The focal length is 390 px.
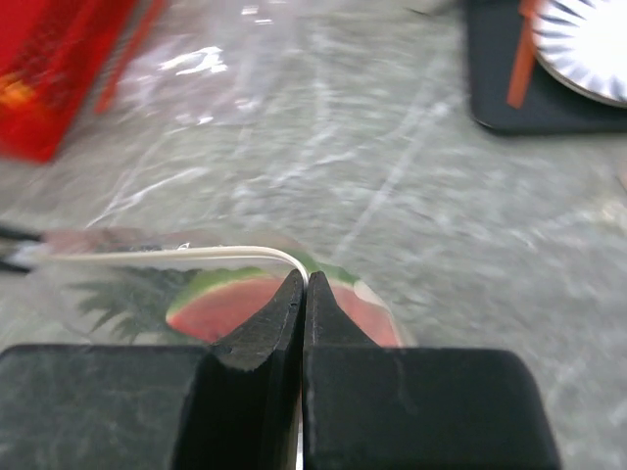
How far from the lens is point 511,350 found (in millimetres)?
343

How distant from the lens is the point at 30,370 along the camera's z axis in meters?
0.03

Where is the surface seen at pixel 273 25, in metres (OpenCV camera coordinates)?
(-0.067, -0.295, 0.544)

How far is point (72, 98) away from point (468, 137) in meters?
0.53

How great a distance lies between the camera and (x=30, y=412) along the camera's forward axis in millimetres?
31

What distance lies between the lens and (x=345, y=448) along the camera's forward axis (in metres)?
0.03

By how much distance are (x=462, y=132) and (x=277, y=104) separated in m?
0.23

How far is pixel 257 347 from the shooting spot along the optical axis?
0.08 m

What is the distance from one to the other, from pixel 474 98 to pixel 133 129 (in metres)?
0.44

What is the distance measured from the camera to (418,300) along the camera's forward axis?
0.37 meters

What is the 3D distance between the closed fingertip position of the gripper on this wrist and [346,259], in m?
0.25

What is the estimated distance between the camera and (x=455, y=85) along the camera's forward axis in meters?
0.45

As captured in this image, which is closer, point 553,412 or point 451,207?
point 553,412

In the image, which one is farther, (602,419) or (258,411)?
(602,419)

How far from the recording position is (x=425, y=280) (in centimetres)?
37.8

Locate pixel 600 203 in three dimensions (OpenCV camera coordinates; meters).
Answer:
(0.274, -0.029, 0.374)

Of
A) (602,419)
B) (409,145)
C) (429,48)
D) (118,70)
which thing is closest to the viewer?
(602,419)

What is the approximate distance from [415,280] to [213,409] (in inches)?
14.13

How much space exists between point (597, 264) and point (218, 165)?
1.365 feet

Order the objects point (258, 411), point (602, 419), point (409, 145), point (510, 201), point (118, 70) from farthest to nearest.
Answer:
point (118, 70), point (409, 145), point (510, 201), point (602, 419), point (258, 411)

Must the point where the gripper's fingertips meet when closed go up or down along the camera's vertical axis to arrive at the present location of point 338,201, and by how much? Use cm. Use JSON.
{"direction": "up", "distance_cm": 5.3}

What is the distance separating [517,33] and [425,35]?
0.357 feet

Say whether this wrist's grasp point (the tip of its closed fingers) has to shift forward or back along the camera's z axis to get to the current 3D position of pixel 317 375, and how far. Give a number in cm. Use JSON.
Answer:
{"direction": "back", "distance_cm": 11.7}

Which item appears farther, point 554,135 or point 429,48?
point 429,48

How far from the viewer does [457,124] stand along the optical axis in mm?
435

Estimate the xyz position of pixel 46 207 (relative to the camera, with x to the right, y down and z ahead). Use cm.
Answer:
(-36.1, -3.4, 50.2)

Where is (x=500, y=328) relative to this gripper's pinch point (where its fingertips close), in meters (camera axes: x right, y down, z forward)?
(0.170, 0.069, 0.202)
